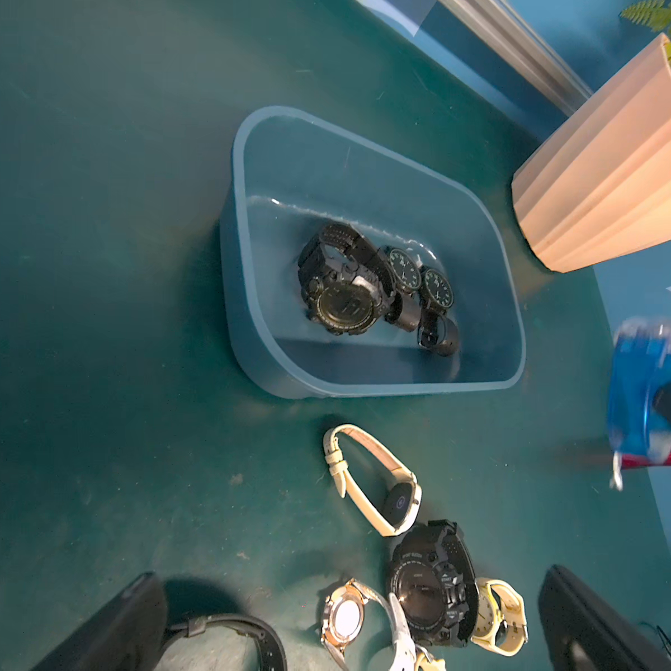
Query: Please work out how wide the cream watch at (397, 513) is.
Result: 4.1 centimeters
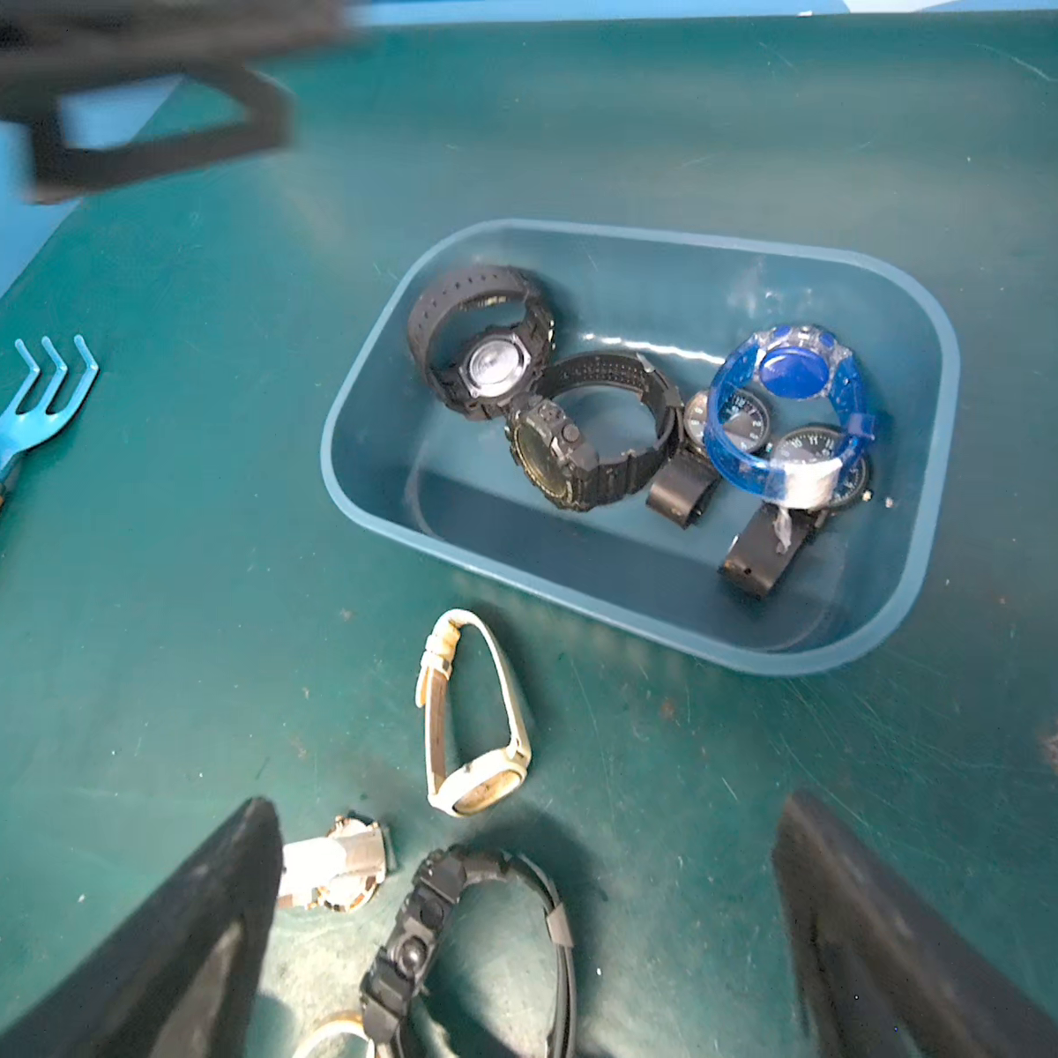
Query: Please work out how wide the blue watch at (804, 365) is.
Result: 6.8 centimeters
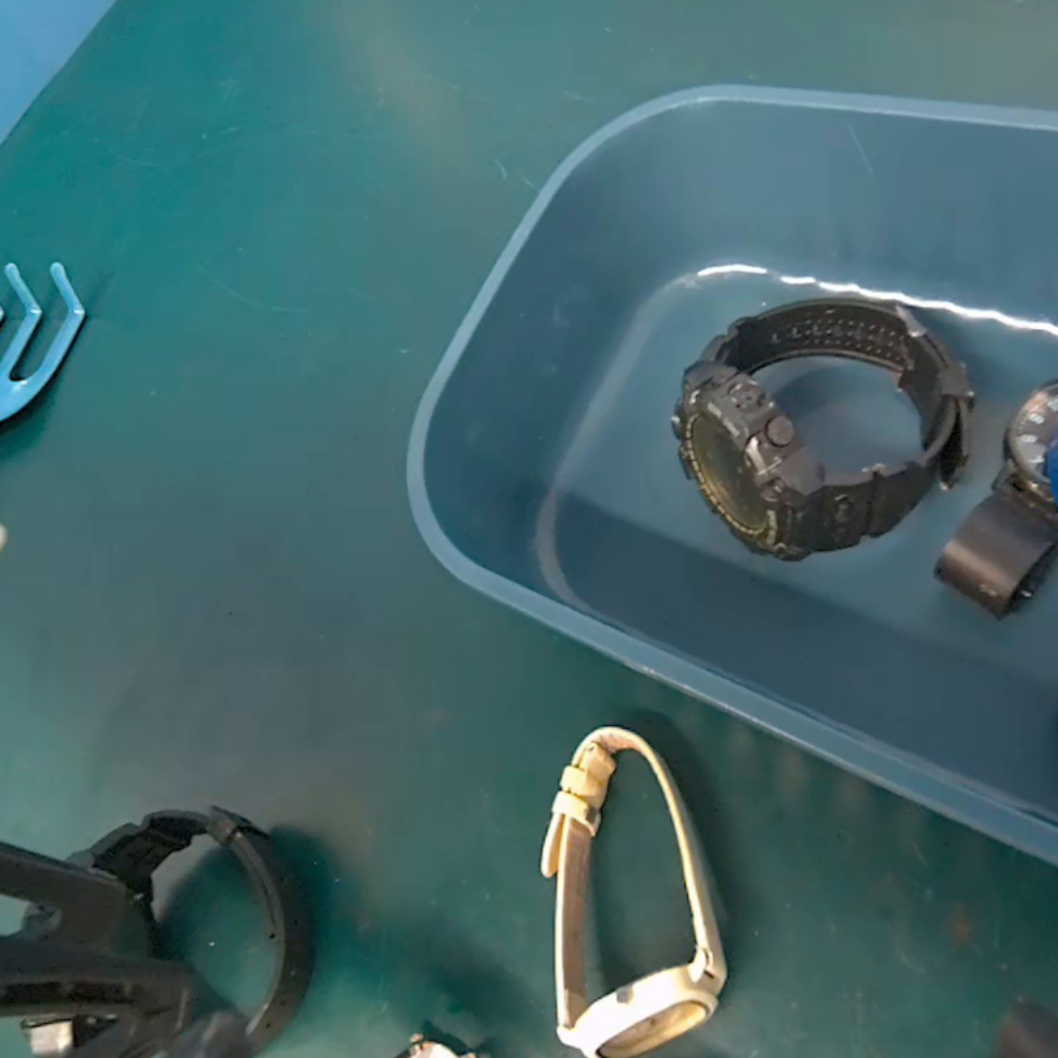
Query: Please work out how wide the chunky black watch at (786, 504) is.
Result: 8.2 centimeters
